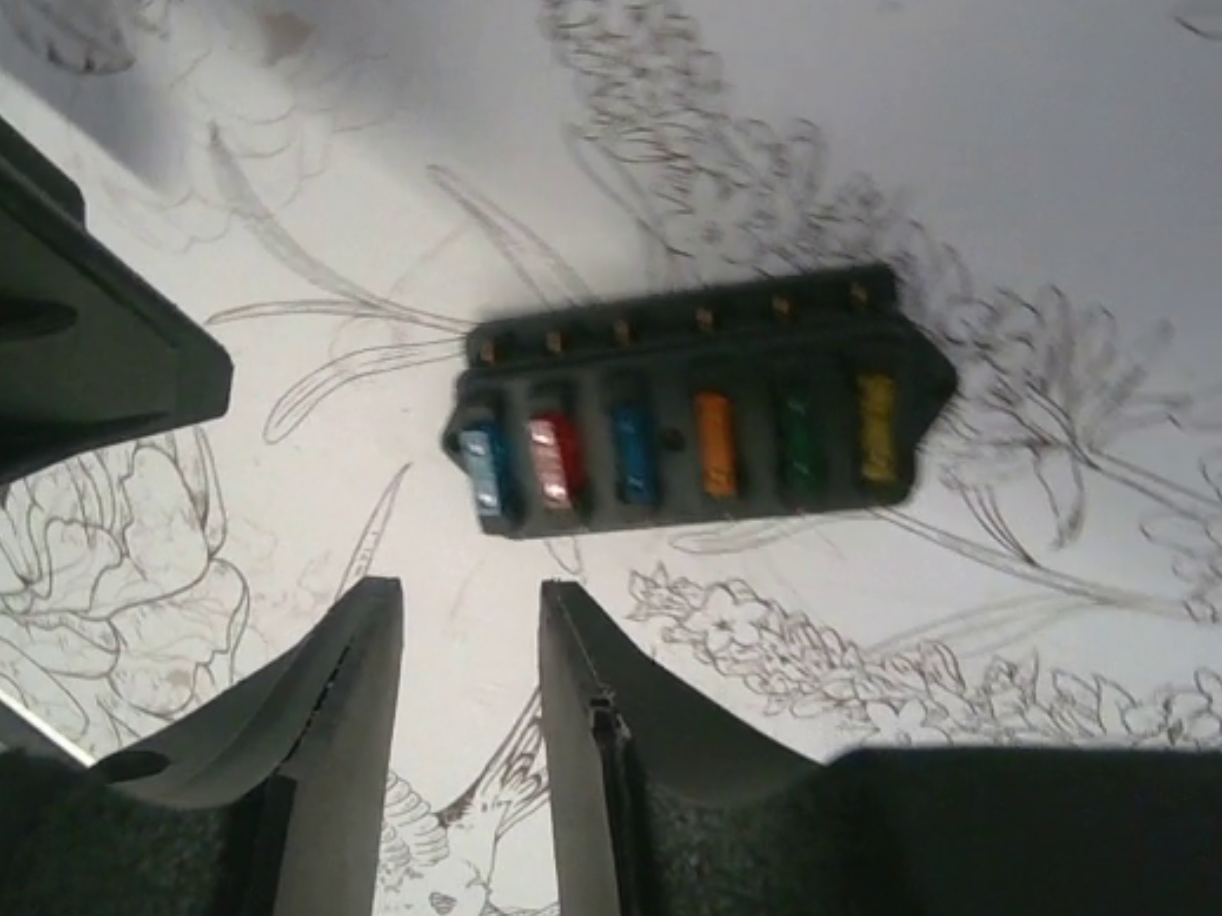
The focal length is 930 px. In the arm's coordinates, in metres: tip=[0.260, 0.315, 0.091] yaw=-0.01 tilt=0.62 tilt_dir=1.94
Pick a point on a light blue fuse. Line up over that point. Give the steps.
Light blue fuse: pixel (483, 448)
Going straight down, the gripper lands at: (528, 489)
Gap right in the picture ~ -0.009 m
Gap up in the picture ~ 0.009 m
Picture right, in the arm's axes = (cos(yaw), sin(yaw)) = (cos(-0.01), sin(-0.01)) = (1.000, -0.010)
Picture up, in the arm's axes = (-sin(yaw), cos(yaw)) = (0.010, 1.000)
Move = gap right * picture right + gap up * picture up = -0.009 * (1.000, -0.010) + 0.009 * (0.010, 1.000) = (-0.009, 0.009) m
Goal = tip + move = (0.260, 0.315) + (-0.009, 0.009) = (0.251, 0.324) m
Length of the move = sqrt((-0.009)**2 + 0.009**2) = 0.013 m
Already lined up (within 0.02 m)? 0.013 < 0.02, so yes
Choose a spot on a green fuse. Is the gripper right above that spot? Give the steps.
Green fuse: pixel (797, 417)
Going straight down, the gripper lands at: (528, 489)
Gap right in the picture ~ 0.054 m
Gap up in the picture ~ 0.021 m
Picture right, in the arm's axes = (cos(yaw), sin(yaw)) = (cos(-0.01), sin(-0.01)) = (1.000, -0.010)
Picture up, in the arm's axes = (-sin(yaw), cos(yaw)) = (0.010, 1.000)
Move = gap right * picture right + gap up * picture up = 0.054 * (1.000, -0.010) + 0.021 * (0.010, 1.000) = (0.054, 0.020) m
Goal = tip + move = (0.260, 0.315) + (0.054, 0.020) = (0.314, 0.335) m
Length of the move = sqrt(0.054**2 + 0.020**2) = 0.058 m
Lined up (within 0.02 m)? 0.058 >= 0.02, so no
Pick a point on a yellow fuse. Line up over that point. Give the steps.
Yellow fuse: pixel (877, 387)
Going straight down, the gripper lands at: (528, 489)
Gap right in the picture ~ 0.068 m
Gap up in the picture ~ 0.028 m
Picture right, in the arm's axes = (cos(yaw), sin(yaw)) = (cos(-0.01), sin(-0.01)) = (1.000, -0.010)
Picture up, in the arm's axes = (-sin(yaw), cos(yaw)) = (0.010, 1.000)
Move = gap right * picture right + gap up * picture up = 0.068 * (1.000, -0.010) + 0.028 * (0.010, 1.000) = (0.068, 0.027) m
Goal = tip + move = (0.260, 0.315) + (0.068, 0.027) = (0.328, 0.342) m
Length of the move = sqrt(0.068**2 + 0.027**2) = 0.073 m
Already lined up (within 0.02 m)? 0.073 >= 0.02, so no
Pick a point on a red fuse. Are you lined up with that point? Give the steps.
Red fuse: pixel (552, 434)
Going straight down, the gripper lands at: (528, 489)
Gap right in the picture ~ 0.006 m
Gap up in the picture ~ 0.014 m
Picture right, in the arm's axes = (cos(yaw), sin(yaw)) = (cos(-0.01), sin(-0.01)) = (1.000, -0.010)
Picture up, in the arm's axes = (-sin(yaw), cos(yaw)) = (0.010, 1.000)
Move = gap right * picture right + gap up * picture up = 0.006 * (1.000, -0.010) + 0.014 * (0.010, 1.000) = (0.006, 0.014) m
Goal = tip + move = (0.260, 0.315) + (0.006, 0.014) = (0.266, 0.329) m
Length of the move = sqrt(0.006**2 + 0.014**2) = 0.015 m
Lined up (within 0.02 m)? 0.015 < 0.02, so yes
